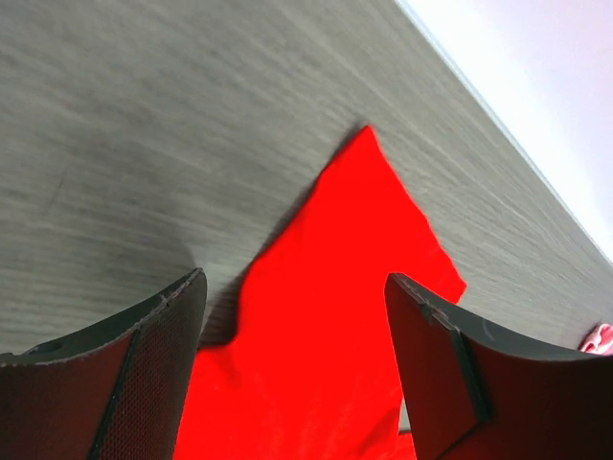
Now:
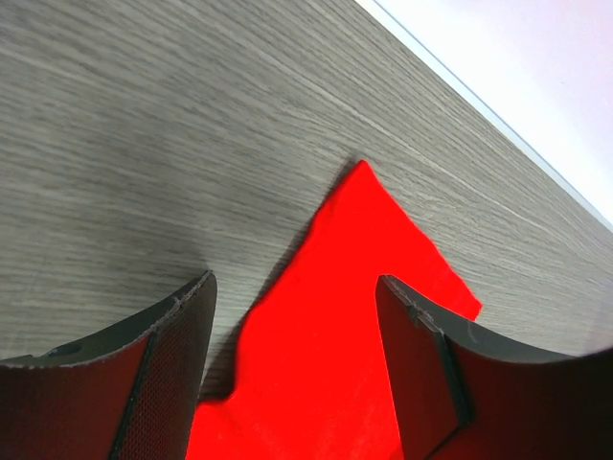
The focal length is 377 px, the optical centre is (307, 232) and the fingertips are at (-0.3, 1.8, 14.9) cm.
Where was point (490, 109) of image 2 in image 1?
[482, 98]
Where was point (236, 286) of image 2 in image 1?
[239, 236]
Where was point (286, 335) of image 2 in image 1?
[285, 292]
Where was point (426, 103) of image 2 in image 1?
[427, 80]
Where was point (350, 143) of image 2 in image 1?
[356, 108]
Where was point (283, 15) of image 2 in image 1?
out of view
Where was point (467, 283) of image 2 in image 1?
[455, 263]
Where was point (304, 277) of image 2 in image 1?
[305, 235]
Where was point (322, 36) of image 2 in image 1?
[336, 0]
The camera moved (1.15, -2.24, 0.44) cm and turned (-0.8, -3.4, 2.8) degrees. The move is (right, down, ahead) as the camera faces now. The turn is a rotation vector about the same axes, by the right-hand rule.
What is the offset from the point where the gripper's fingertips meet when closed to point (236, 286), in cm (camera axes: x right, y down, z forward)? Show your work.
In image 1: (239, 236)
Lens distortion: small
Corrected for the turn = (239, 236) rotated by (0.8, 3.4, -2.8) degrees = (262, 233)
Disparity in y = 233 - 286 = -53 px
Pixels from centre = 233 - 232 = 1 px
Depth = (focal length * move down - pixels from centre * move ahead) / disparity = (377 * (-2.24) - 1 * 0.44) / (-53) = (-844.48 - 0.44) / (-53) = -844.92 / (-53) = 15.9 cm
Right of the camera = (x - centre x) * depth / focal length = (236 - 307) * 15.9 / 377 = -3.0 cm
Down from the camera = (y - centre y) * depth / focal length = (286 - 232) * 15.9 / 377 = 2.3 cm
From the fingertips = (right, down, depth) - fingertips = (-3.0, 2.3, 15.9) - (-0.3, 1.8, 14.9) = (-2.7, 0.5, 1.0) cm
Would closing now pinch that exact spot? maybe
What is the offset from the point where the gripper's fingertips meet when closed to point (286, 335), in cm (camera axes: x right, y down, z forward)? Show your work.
In image 1: (285, 292)
Lens distortion: small
Corrected for the turn = (285, 292) rotated by (0.8, 3.4, -2.8) degrees = (310, 287)
Disparity in y = 287 - 335 = -48 px
Pixels from centre = 287 - 232 = 55 px
Depth = (focal length * move down - pixels from centre * move ahead) / disparity = (377 * (-2.24) - 55 * 0.44) / (-48) = (-844.48 - 24.2) / (-48) = -868.68 / (-48) = 18.1 cm
Right of the camera = (x - centre x) * depth / focal length = (286 - 307) * 18.1 / 377 = -1.0 cm
Down from the camera = (y - centre y) * depth / focal length = (335 - 232) * 18.1 / 377 = 4.9 cm
From the fingertips = (right, down, depth) - fingertips = (-1.0, 4.9, 18.1) - (-0.3, 1.8, 14.9) = (-0.7, 3.1, 3.2) cm
Would closing now pinch that exact spot? no
